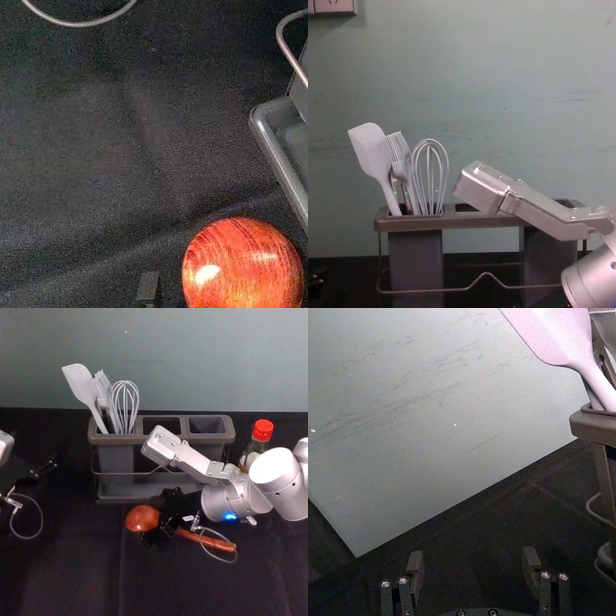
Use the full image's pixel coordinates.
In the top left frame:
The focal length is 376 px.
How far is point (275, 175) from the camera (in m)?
0.232
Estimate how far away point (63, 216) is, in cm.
22.0
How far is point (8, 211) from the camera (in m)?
0.220
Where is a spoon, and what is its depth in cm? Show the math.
Location: (237, 295)
Endpoints: (184, 294), (303, 294)
Span in the image = 303 − 184 = 119 px
Actual span ≈ 5.9 cm
Depth = focal length × actual span ÷ span in the image = 376 × 5.9 ÷ 119 = 18.6 cm
